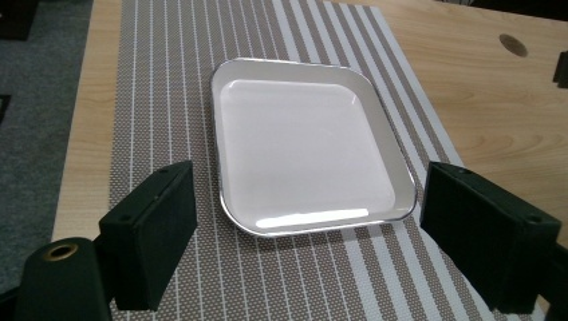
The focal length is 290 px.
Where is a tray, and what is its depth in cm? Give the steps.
Pixel: (304, 143)
Endpoints: (217, 150), (394, 136)
Size in the image = √((394 - 217)² + (150 - 136)²) = 178 px
True size ≈ 14.9 cm
Depth = focal length × true size / size in the image = 290 × 14.9 / 178 = 24.3 cm
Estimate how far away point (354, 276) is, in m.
0.199
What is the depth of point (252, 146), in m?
0.227
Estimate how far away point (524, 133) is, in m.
0.332
